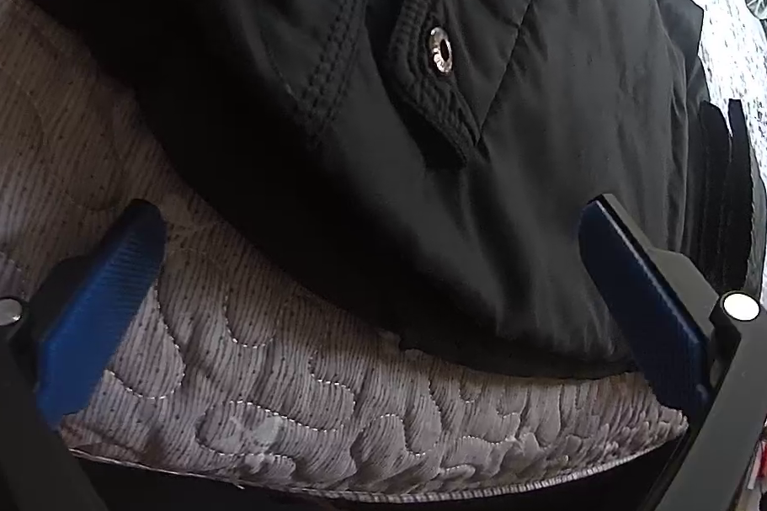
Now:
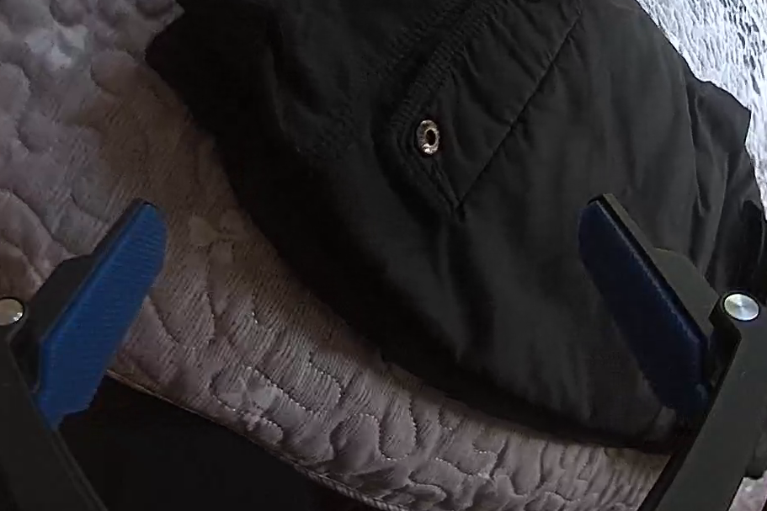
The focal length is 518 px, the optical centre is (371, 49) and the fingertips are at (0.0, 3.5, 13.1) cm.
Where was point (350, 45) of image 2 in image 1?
out of view
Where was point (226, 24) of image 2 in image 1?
out of view
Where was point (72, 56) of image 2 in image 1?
out of view
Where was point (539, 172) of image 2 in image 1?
[551, 80]
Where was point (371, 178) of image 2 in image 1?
[378, 115]
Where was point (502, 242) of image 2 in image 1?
[522, 176]
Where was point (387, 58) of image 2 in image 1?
out of view
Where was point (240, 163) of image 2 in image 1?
[181, 123]
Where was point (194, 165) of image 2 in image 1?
[109, 140]
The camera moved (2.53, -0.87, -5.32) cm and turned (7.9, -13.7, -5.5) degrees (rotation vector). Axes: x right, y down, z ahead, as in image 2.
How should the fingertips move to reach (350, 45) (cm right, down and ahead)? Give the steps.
Same point in image 1: out of view, so can't triangulate
Depth ≈ 16.7 cm
Right of the camera = (x − centre x) × depth ÷ focal length = (350 − 371) × 16.7 ÷ 518 = -0.7 cm
Down from the camera = (y − centre y) × depth ÷ focal length = (45 − 49) × 16.7 ÷ 518 = -0.1 cm
Offset = (right, down, depth) − fingertips = (-0.7, -0.1, 16.7) − (0.0, 3.5, 13.1) = (-0.7, -3.6, 3.6) cm
Between the fingers? no
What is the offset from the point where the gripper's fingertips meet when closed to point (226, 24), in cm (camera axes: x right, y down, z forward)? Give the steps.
Same point in image 1: out of view, so can't triangulate
Depth ≈ 14.7 cm
Right of the camera = (x − centre x) × depth ÷ focal length = (226 − 371) × 14.7 ÷ 518 = -4.1 cm
Down from the camera = (y − centre y) × depth ÷ focal length = (24 − 49) × 14.7 ÷ 518 = -0.7 cm
Offset = (right, down, depth) − fingertips = (-4.1, -0.7, 14.7) − (0.0, 3.5, 13.1) = (-4.1, -4.2, 1.6) cm
Between the fingers? no
